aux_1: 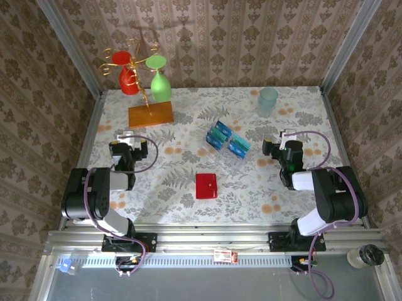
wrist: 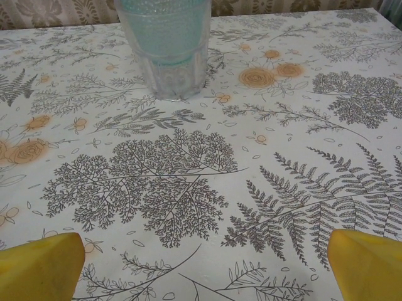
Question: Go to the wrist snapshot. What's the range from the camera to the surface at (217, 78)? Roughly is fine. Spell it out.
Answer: Eleven inches.

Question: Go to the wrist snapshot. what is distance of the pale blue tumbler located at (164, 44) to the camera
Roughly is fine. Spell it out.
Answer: Eight inches.

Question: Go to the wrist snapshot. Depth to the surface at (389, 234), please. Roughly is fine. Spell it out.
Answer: Six inches.

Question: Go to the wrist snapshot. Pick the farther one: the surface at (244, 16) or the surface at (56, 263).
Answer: The surface at (244, 16).

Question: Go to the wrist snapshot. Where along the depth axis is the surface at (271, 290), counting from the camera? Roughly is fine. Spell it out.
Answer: Six inches.

